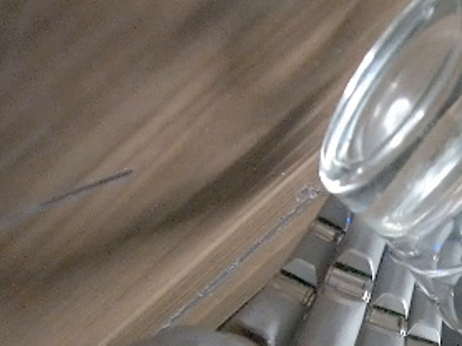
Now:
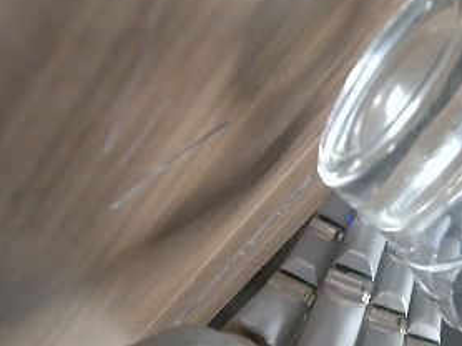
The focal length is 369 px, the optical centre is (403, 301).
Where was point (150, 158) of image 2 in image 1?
[19, 194]
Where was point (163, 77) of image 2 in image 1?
[38, 96]
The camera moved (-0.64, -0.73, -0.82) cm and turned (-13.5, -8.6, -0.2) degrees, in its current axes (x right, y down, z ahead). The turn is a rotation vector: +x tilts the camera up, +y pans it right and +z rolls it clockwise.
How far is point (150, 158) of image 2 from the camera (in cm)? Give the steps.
In image 1: (19, 194)
Lens distortion: small, but non-square pixels can throw off triangulation
Depth ~ 8.6 cm
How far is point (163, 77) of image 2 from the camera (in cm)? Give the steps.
In image 1: (38, 96)
Lens distortion: small, but non-square pixels can throw off triangulation
Depth ~ 6.8 cm
